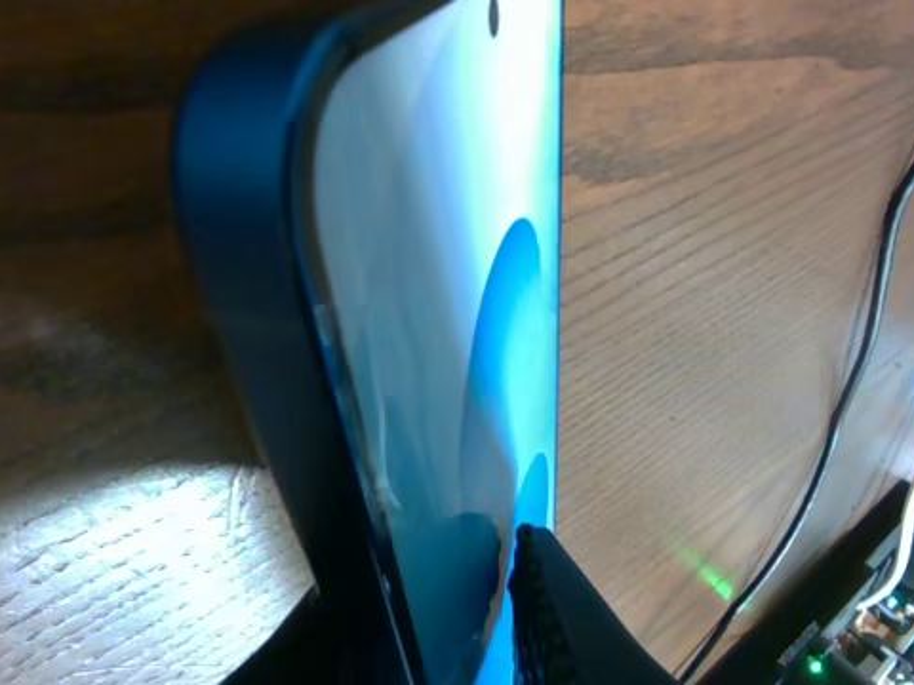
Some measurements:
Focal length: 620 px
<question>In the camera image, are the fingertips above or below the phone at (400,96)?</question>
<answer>below</answer>
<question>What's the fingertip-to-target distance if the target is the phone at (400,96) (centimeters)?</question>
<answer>6.7 centimeters</answer>
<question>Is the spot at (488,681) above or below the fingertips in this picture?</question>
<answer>below</answer>
